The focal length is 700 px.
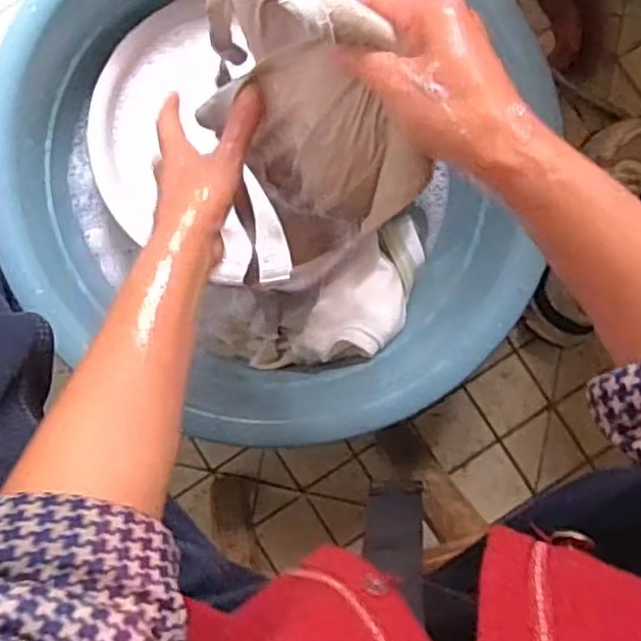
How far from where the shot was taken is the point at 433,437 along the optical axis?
81.6 cm

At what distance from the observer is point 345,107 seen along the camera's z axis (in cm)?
38.0

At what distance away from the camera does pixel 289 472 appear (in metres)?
0.800

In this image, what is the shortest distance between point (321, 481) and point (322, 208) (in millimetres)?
435

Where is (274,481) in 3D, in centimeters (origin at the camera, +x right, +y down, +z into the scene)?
(-5.6, 17.0, 79.8)

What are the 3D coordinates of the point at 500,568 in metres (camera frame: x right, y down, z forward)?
(0.067, 0.093, 0.297)

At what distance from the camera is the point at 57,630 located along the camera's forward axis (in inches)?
10.31

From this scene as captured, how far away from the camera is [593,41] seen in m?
0.790

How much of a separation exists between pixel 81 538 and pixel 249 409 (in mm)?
329

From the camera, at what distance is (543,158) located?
319 millimetres

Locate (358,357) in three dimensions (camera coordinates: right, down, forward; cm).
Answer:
(3.1, 3.0, 68.7)

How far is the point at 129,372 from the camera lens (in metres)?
0.355

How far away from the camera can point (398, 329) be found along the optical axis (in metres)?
0.687

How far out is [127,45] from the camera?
65.8 centimetres
